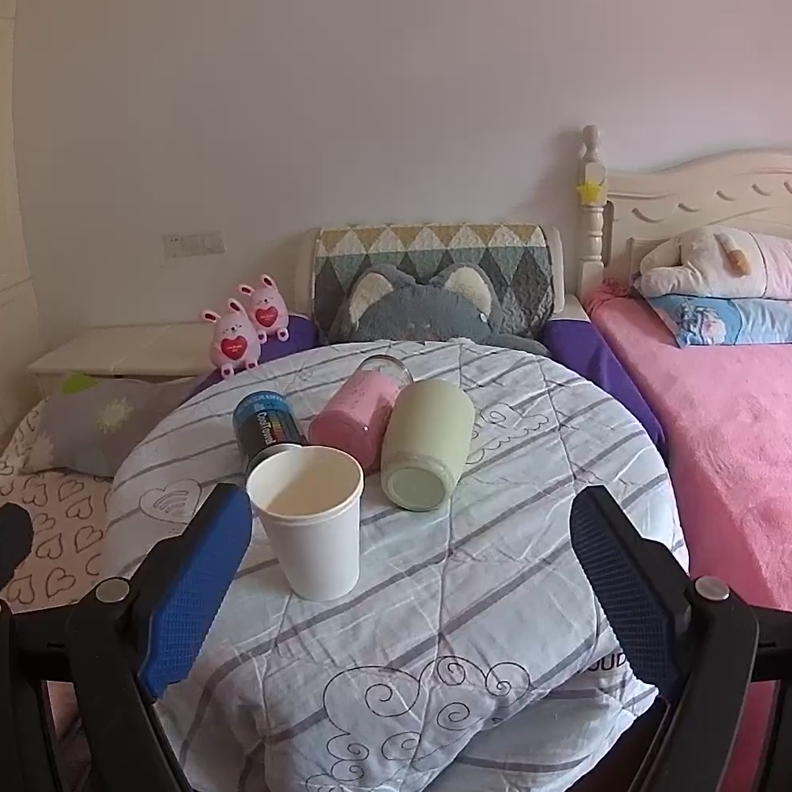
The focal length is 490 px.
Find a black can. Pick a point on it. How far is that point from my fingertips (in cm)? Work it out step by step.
Where the fingertips would meet: at (411, 500), depth: about 12.9 cm
Black can: at (266, 428), depth: about 40.2 cm
Ahead = object depth - fingertip depth = 40.2 - 12.9 = 27.3 cm
Right of the fingertips: about -12.1 cm
Down from the fingertips: about 1.7 cm
Total distance = sqrt(ahead^2 + right^2 + down^2) = sqrt(27.3^2 + (-12.1)^2 + 1.7^2) = 29.9 cm
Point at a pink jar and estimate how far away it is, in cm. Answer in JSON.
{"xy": [354, 417], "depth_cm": 42.5}
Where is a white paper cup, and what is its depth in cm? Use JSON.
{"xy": [306, 492], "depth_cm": 30.5}
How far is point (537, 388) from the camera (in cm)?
57.2
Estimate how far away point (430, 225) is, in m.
1.374
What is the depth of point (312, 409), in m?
0.553
